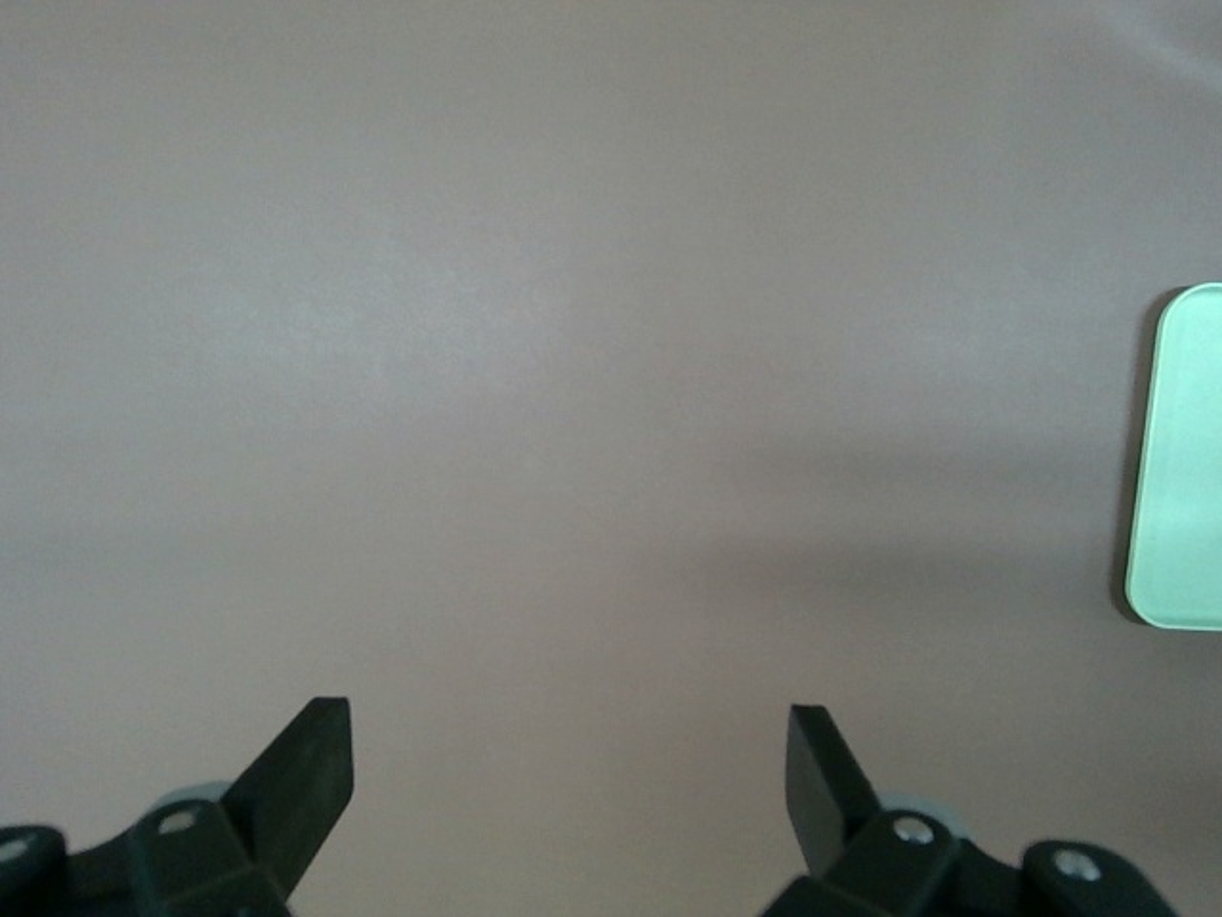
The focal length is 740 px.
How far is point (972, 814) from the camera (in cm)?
60.6
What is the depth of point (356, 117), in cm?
55.9
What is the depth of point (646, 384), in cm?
57.6
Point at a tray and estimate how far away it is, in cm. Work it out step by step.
Pixel: (1184, 459)
Edges: (1172, 297), (1172, 629)
Apparent size = 629 - 297 = 332 px
True size ≈ 25.9 cm
Distance = focal length × true size / apparent size = 740 × 25.9 / 332 = 57.7 cm
